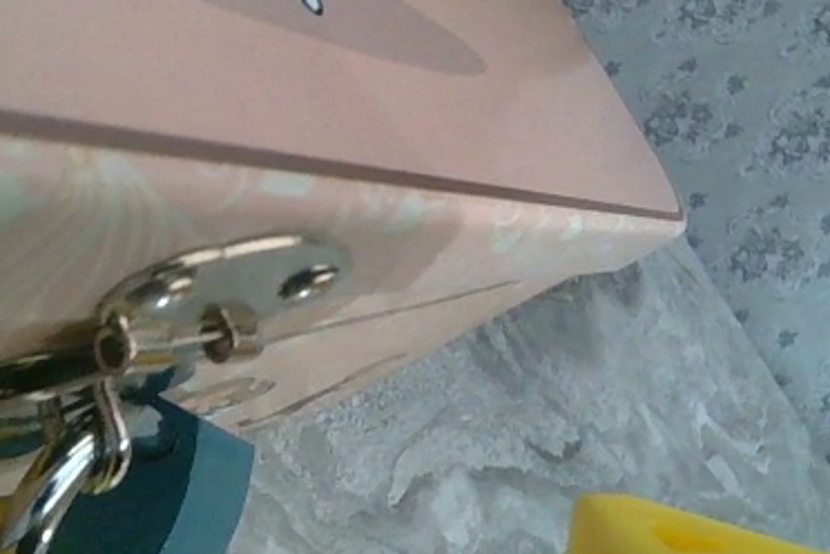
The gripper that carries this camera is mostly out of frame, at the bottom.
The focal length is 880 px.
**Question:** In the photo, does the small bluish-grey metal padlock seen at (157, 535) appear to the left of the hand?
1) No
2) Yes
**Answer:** 2) Yes

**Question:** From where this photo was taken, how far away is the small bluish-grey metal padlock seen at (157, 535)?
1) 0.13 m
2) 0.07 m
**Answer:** 2) 0.07 m

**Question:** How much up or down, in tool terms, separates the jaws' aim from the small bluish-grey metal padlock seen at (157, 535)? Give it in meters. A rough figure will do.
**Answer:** Up by 0.02 m

